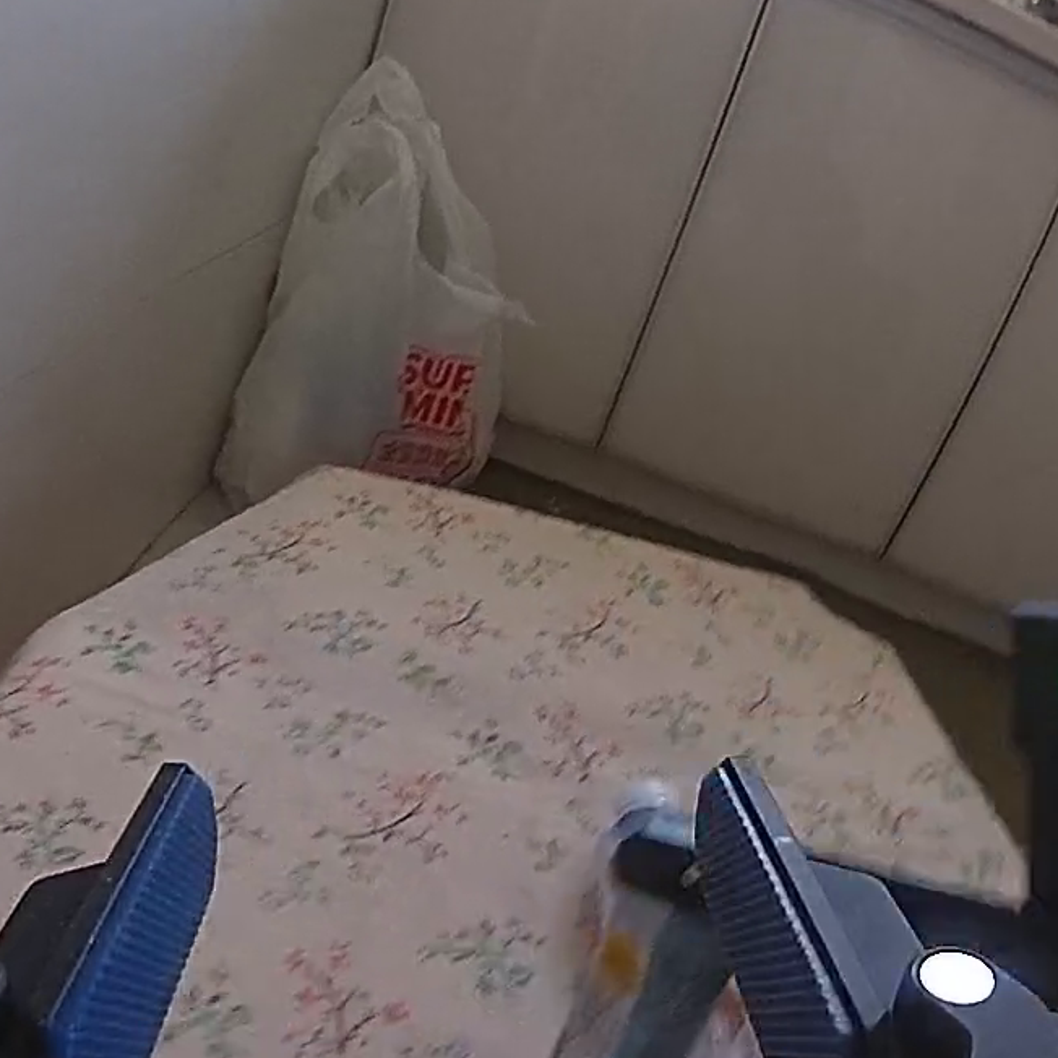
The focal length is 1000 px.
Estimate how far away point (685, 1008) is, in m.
0.27
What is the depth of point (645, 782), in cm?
52.6
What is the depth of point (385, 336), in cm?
99.3
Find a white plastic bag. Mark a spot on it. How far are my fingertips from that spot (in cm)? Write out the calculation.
Where the fingertips would meet: pixel (456, 798), depth ~ 13.1 cm
White plastic bag: pixel (380, 352), depth ~ 99.8 cm
Ahead = object depth - fingertip depth = 99.8 - 13.1 = 86.7 cm
Right of the fingertips ~ -7.8 cm
Down from the fingertips ~ -22.2 cm
Straight-line distance = sqrt(ahead**2 + right**2 + down**2) = sqrt(86.7**2 + (-7.8)**2 + (-22.2)**2) = 89.8 cm
